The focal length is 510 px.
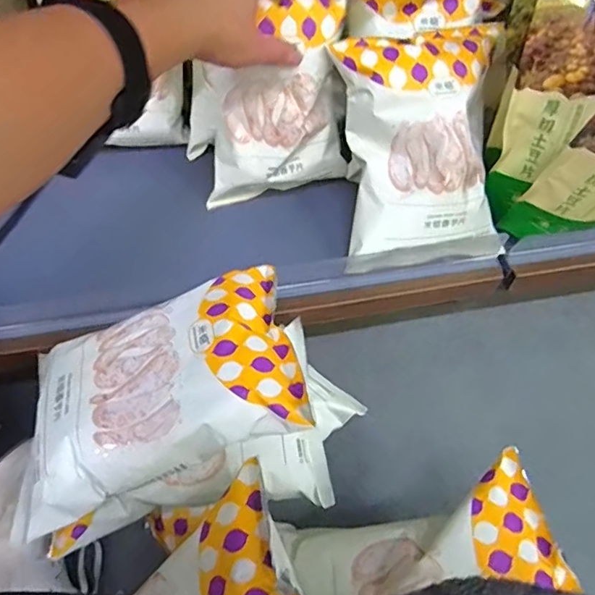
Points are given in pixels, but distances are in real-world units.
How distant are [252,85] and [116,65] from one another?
22.4 centimetres

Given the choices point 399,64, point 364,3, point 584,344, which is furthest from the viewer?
point 584,344

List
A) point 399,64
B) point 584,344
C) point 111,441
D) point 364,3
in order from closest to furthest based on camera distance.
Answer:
point 111,441 → point 399,64 → point 364,3 → point 584,344

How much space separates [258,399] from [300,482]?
0.101 m

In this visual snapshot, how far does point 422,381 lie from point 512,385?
10.1 centimetres

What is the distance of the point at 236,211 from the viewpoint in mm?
643

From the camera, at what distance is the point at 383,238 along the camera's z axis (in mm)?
470

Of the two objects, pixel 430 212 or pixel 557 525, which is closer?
pixel 430 212

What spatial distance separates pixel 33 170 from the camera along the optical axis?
0.749 ft

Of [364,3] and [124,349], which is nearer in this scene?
[124,349]

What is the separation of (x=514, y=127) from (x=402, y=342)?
0.262 m

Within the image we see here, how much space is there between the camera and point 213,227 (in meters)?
0.649

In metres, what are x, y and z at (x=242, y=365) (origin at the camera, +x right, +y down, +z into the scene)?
(-0.038, 0.048, 0.354)

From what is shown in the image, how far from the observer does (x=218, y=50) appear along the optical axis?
360 millimetres

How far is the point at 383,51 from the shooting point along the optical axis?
1.468 ft

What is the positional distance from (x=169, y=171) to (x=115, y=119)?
0.325 m

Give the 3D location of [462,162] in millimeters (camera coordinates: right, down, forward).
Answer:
(145, -119, 449)

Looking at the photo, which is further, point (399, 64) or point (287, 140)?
point (287, 140)

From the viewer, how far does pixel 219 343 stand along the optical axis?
36.8 centimetres

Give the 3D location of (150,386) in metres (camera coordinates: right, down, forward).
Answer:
(-0.105, 0.064, 0.365)

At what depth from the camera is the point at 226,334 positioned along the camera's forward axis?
372 millimetres

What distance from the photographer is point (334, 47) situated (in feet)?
1.485

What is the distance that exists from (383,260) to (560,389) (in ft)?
0.862
